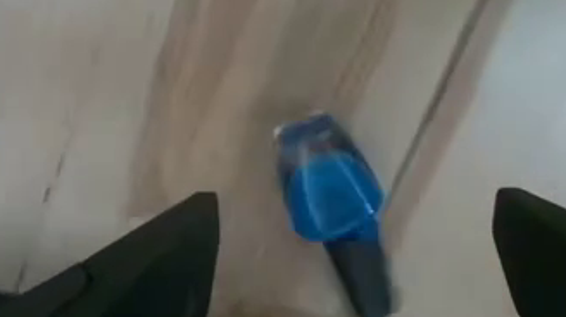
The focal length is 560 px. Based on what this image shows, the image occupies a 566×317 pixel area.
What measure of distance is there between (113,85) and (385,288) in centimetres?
10.6

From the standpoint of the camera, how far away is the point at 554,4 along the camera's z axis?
16.3 centimetres

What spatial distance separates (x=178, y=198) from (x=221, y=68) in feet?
0.132

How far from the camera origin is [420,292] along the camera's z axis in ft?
0.633

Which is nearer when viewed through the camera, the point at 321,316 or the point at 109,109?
the point at 109,109

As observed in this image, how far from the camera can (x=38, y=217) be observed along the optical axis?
0.518 feet

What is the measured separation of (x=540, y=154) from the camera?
0.182 meters

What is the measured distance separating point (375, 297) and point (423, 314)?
0.024 meters

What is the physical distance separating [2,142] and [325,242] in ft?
0.311

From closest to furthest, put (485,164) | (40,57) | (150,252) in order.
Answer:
(150,252) < (40,57) < (485,164)

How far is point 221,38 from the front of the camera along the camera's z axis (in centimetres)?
14.9

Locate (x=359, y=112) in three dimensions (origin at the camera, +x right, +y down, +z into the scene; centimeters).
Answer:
(2.3, -1.4, 16.5)

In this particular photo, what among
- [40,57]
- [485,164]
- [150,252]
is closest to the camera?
[150,252]

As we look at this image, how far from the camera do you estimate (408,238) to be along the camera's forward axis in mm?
184

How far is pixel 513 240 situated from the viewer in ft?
0.320

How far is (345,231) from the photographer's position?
16.8 centimetres

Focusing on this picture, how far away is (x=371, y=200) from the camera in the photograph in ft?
0.536

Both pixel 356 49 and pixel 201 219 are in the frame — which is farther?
pixel 356 49

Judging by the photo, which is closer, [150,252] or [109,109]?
[150,252]

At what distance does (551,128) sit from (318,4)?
9.0 centimetres

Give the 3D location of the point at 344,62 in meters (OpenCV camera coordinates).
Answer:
(0.018, -0.028, 0.158)

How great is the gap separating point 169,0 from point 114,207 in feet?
0.196

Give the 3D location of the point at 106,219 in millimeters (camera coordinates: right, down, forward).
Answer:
(-49, 17, 162)
